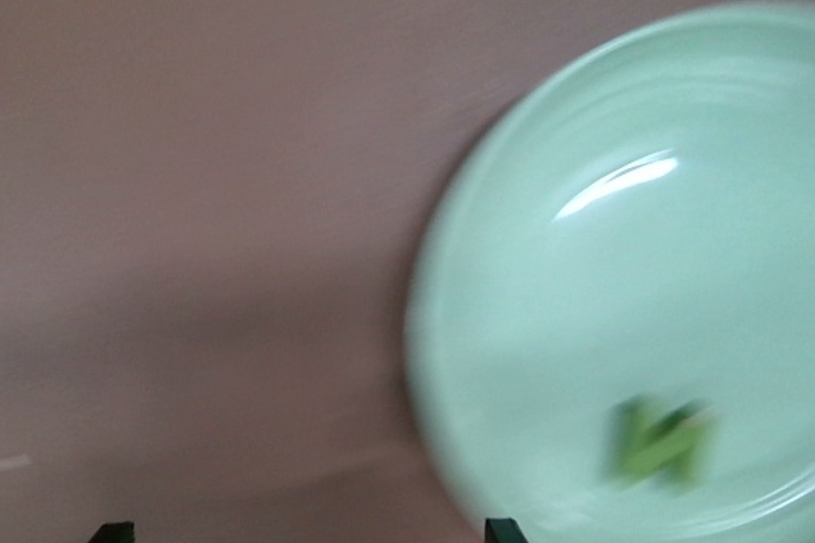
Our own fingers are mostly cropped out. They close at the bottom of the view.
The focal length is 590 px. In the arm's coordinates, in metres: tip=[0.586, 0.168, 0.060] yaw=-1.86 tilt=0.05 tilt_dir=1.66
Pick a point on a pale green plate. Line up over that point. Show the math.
Pale green plate: at (629, 243)
Going straight down, the gripper lands at: (326, 450)
Gap right in the picture ≈ 0.109 m
Gap up in the picture ≈ 0.077 m
Picture right, in the arm's axes = (cos(yaw), sin(yaw)) = (cos(-1.86), sin(-1.86)) = (-0.285, -0.958)
Picture up, in the arm's axes = (-sin(yaw), cos(yaw)) = (0.958, -0.285)
Move = gap right · picture right + gap up · picture up = 0.109 · (-0.285, -0.958) + 0.077 · (0.958, -0.285) = (0.043, -0.126) m
Target = tip + move = (0.586, 0.168) + (0.043, -0.126) = (0.629, 0.042) m
Length of the move = √(0.043² + (-0.126)²) = 0.133 m
Lined up before the move (within 0.02 m)? 0.133 ≥ 0.02, so no
